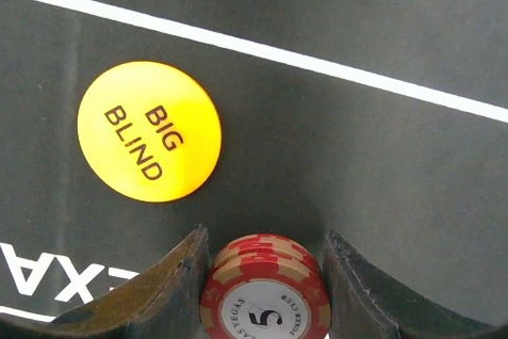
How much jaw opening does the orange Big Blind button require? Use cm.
approx. 4.9 centimetres

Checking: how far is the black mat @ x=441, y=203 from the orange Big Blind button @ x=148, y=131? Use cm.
approx. 10.8 centimetres

